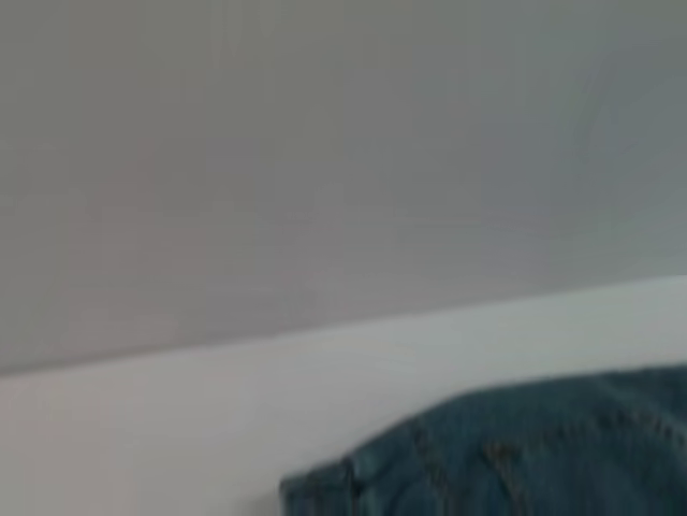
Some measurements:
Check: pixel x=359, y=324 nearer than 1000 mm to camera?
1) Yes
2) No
1) Yes
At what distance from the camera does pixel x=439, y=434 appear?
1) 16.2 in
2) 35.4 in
1) 16.2 in
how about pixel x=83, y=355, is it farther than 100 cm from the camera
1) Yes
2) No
2) No
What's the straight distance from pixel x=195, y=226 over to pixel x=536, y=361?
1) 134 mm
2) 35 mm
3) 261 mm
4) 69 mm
3) 261 mm
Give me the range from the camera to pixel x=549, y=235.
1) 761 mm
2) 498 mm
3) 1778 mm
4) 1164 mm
2) 498 mm
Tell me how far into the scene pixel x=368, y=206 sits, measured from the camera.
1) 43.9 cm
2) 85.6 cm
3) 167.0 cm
1) 43.9 cm
